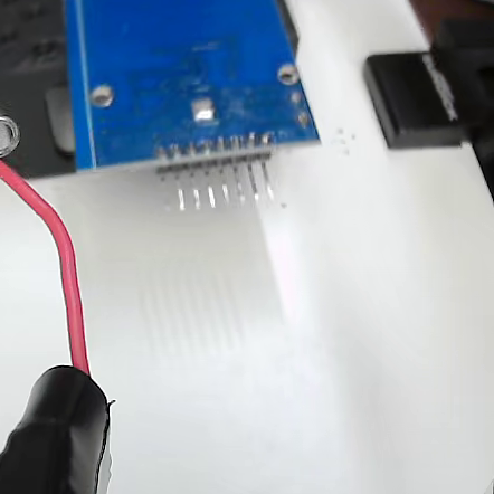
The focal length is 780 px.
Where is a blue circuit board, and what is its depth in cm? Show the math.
Location: (177, 35)
Edges: (69, 64), (290, 44)
Apparent span = √((290 - 69)² + (64 - 44)²) = 222 px
Real span ≈ 8.9 cm
Depth = focal length · real span / apparent span = 780 · 8.9 / 222 = 31.3 cm
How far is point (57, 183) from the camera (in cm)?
36.2
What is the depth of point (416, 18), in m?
0.413
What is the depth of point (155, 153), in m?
0.275
